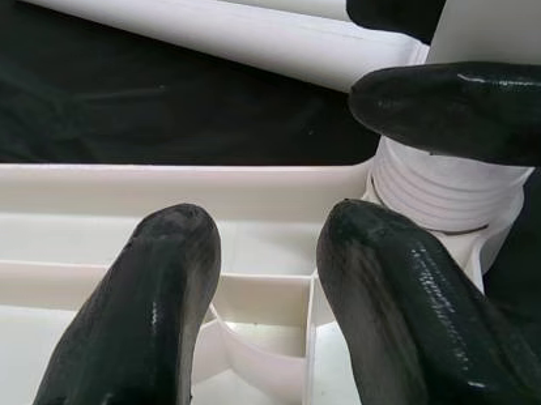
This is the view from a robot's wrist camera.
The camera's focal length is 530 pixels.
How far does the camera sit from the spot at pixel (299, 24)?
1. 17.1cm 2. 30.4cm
2. 30.4cm
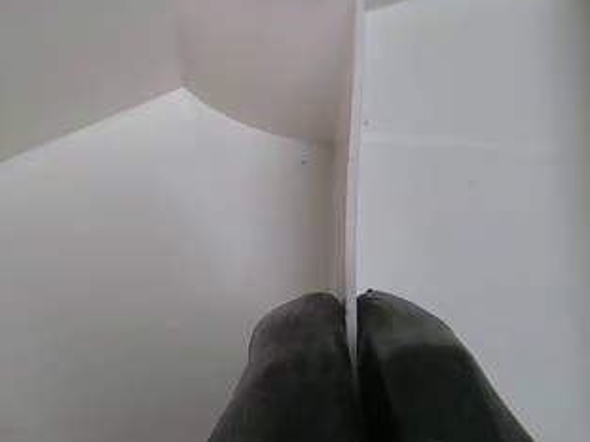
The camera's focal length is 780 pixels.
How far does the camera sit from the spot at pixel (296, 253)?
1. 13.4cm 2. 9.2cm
1. 13.4cm
